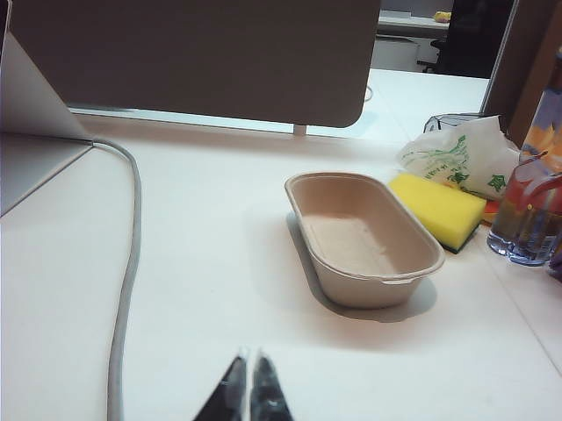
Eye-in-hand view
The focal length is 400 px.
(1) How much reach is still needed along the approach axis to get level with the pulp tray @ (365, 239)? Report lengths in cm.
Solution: 27.4 cm
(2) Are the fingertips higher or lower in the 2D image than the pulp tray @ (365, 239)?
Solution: Lower
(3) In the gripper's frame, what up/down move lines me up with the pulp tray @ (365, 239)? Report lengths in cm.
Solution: 11.0 cm down
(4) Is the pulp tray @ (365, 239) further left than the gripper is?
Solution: No
